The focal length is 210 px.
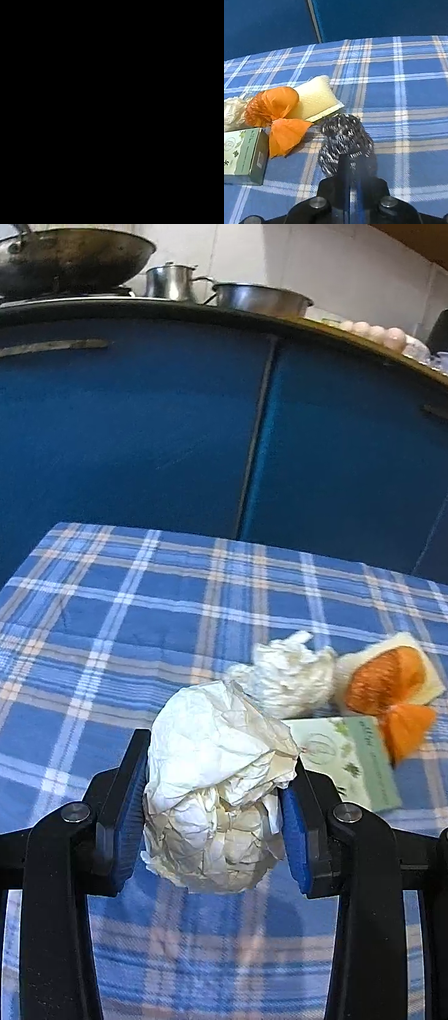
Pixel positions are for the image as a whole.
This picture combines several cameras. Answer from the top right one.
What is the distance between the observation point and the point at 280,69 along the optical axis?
0.34 meters

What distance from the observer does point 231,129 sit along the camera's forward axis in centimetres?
22.1

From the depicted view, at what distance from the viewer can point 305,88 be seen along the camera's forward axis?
24.1 centimetres

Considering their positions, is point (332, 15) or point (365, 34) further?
point (365, 34)

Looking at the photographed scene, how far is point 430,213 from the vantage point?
13.8 cm

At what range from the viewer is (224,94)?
0.33 meters

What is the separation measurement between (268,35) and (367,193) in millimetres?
545

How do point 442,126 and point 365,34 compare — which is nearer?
point 442,126

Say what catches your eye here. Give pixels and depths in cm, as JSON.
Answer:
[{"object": "pale sponge", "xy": [316, 97], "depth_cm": 23.1}, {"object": "steel wool scrubber", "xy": [345, 142], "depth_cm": 15.4}, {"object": "green carton", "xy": [232, 156], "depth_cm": 19.3}, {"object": "orange plastic bag", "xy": [278, 116], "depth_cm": 20.9}]

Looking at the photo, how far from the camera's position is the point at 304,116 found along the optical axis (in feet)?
0.73

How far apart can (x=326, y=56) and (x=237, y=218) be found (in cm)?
26.5

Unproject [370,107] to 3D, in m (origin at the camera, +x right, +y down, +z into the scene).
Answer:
(0.038, -0.005, 0.233)

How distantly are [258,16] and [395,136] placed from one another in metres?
0.48

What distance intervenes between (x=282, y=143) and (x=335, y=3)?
446 mm

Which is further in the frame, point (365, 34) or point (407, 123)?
point (365, 34)

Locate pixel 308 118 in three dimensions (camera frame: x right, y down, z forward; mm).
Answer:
(-30, 7, 227)

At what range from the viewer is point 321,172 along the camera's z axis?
190 millimetres

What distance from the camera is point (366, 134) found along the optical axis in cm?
16.2
